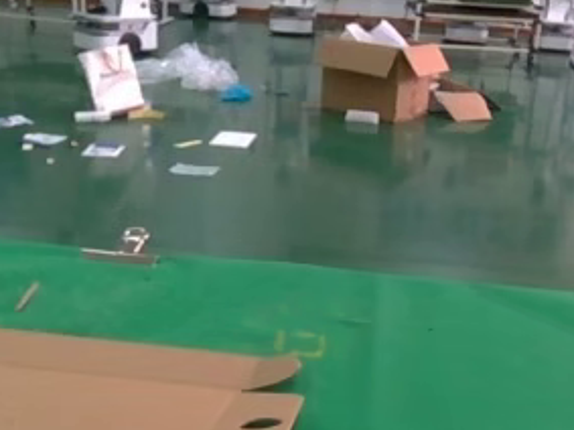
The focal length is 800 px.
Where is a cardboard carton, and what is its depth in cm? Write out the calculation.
Position in the image: (382, 80)
Edges: (322, 75), (428, 84)
Apparent span = sqrt((428 - 322)^2 + (84 - 75)^2) = 106 px
True span ≈ 56.8 cm
Depth = focal length * true span / apparent span = 800 * 56.8 / 106 = 428.7 cm
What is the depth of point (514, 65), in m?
5.743
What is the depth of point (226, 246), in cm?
279.9
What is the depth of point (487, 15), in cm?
589.1
